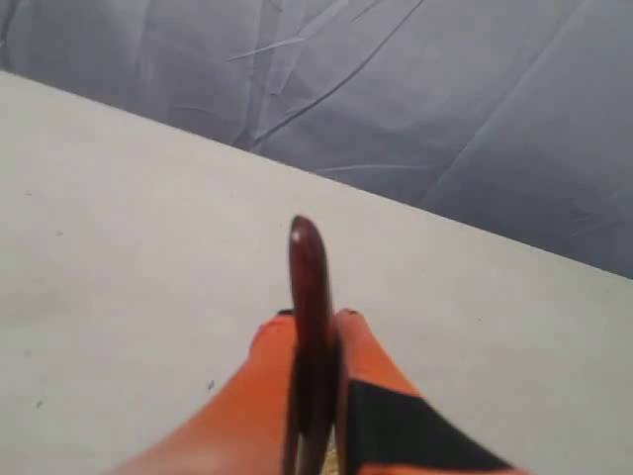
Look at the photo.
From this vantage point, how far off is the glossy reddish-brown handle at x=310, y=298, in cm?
approximately 9.5 cm
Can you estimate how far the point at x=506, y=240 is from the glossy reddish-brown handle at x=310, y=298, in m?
approximately 0.511 m
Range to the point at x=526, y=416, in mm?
approximately 376 mm
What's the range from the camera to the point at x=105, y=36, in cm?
approximately 49.4 cm
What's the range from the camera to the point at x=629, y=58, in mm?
approximately 540 mm
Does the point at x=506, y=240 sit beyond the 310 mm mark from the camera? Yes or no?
yes
